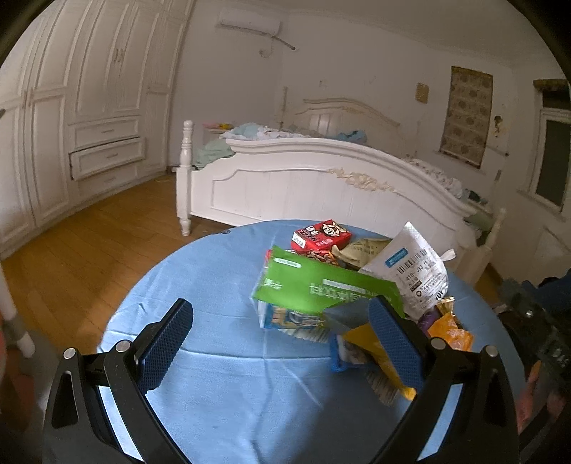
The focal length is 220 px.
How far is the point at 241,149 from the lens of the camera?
3.218 feet

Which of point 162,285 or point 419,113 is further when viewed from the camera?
point 419,113

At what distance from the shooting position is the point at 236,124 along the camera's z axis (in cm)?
256.4

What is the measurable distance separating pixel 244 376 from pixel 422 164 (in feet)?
5.338

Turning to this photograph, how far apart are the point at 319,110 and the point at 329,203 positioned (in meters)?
2.153

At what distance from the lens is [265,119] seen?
2743 mm

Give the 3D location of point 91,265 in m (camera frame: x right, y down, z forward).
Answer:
(-1.029, 0.148, 0.866)

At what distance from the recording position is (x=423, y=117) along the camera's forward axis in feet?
7.143

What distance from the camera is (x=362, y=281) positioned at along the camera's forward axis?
0.629 ft

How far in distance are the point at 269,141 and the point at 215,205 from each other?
0.469 m

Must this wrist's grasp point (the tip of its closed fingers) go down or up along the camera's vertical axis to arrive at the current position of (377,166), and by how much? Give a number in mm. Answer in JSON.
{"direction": "up", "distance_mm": 359}

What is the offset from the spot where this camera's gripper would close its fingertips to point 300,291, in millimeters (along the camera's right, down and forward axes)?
(16, 7, 38)

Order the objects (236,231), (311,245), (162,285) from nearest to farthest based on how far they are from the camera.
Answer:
(162,285)
(311,245)
(236,231)

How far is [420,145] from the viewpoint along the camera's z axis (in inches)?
92.50

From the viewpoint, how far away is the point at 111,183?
5.095ft

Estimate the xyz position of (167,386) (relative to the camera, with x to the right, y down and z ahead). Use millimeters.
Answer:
(-84, 111, 120)

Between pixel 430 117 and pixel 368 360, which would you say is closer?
pixel 368 360

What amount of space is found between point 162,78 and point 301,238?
8.260ft

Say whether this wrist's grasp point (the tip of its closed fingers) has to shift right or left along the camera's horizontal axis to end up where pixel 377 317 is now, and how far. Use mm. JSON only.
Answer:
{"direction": "right", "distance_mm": 48}

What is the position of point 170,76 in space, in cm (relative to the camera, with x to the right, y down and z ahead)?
(-122.0, -179.2, 172.4)

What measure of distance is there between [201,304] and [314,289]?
11.2 centimetres

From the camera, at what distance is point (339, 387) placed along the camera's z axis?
14.8cm

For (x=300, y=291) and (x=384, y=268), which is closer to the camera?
(x=300, y=291)

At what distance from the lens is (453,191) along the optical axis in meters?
1.099

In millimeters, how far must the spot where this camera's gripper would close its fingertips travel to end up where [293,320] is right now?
71

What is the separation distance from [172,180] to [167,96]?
99.4cm

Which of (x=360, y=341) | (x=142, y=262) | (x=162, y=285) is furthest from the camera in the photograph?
(x=142, y=262)
